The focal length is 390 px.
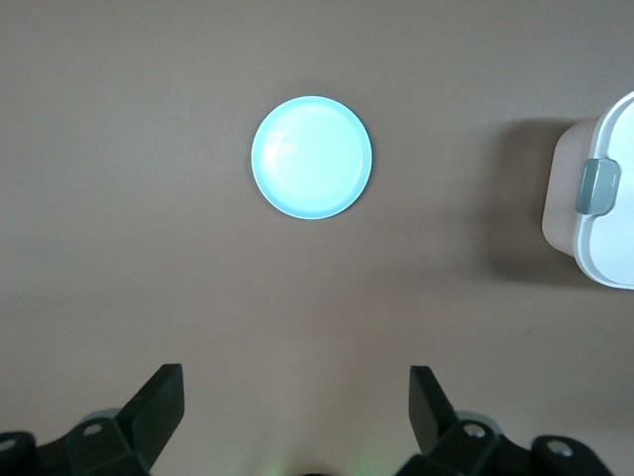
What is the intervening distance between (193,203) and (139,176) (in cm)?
9.9

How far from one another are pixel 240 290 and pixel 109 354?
0.892 ft

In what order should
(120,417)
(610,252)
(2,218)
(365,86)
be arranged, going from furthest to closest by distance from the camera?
(2,218)
(365,86)
(610,252)
(120,417)

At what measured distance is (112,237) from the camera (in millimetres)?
641

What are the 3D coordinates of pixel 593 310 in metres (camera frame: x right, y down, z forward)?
(0.451, 0.113, 0.626)

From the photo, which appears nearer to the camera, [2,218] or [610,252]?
[610,252]

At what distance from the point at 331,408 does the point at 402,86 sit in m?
0.55

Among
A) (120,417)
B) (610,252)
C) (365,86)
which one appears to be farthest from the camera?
(365,86)

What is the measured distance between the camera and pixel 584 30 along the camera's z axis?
1.810ft

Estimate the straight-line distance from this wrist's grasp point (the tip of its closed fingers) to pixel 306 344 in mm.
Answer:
509

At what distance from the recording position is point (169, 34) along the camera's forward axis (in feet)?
1.90

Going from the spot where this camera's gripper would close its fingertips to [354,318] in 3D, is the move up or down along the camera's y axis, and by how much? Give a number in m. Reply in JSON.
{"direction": "down", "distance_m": 0.067}

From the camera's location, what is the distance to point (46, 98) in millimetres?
605

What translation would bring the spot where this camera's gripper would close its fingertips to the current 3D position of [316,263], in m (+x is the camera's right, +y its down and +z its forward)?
(0.004, -0.028, 0.469)

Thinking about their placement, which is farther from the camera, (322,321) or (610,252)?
(322,321)

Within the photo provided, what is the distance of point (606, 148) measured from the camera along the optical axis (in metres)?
0.44

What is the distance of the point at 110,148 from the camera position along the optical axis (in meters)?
0.61

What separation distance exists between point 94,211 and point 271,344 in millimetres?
371

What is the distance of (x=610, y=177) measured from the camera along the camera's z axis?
440 mm

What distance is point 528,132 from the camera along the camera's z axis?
1.905 ft

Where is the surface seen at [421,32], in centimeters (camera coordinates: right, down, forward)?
(15.0, -31.0, 56.2)

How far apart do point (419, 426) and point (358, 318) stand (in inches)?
20.34

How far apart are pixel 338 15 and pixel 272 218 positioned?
12.60 inches

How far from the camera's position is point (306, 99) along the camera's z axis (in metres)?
0.57

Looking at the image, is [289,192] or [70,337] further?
[70,337]

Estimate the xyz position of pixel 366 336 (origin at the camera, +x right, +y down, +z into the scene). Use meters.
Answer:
(0.078, 0.160, 0.652)

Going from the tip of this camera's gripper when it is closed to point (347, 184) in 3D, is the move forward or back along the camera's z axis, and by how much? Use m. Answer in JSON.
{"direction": "forward", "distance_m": 0.438}
